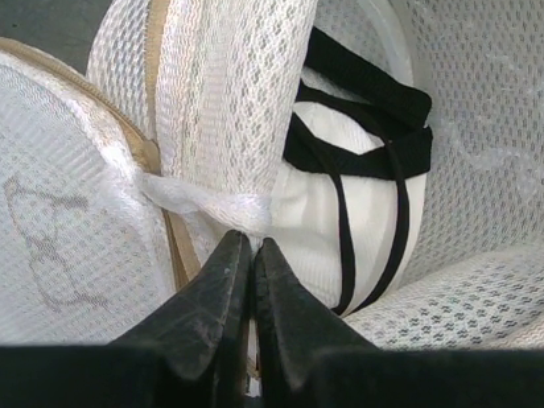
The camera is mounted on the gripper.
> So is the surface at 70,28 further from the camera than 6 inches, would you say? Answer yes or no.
yes
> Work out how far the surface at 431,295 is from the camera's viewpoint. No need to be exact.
8 inches
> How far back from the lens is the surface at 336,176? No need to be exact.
10 inches
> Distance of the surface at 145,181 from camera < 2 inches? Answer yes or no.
no
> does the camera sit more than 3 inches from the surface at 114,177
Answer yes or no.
yes
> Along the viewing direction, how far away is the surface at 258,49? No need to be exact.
6 inches
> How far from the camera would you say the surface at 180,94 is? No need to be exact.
6 inches
